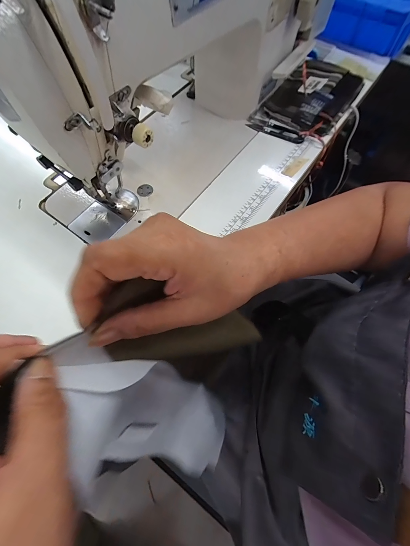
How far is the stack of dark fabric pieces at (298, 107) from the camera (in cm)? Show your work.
Edges: (247, 125), (363, 80)
Physical size ≈ 22.9 cm
Apparent size = √((363 - 247)² + (125 - 80)²) = 124 px
Focal length ≈ 240 px
Depth = focal length × physical size / apparent size = 240 × 22.9 / 124 = 44.3 cm
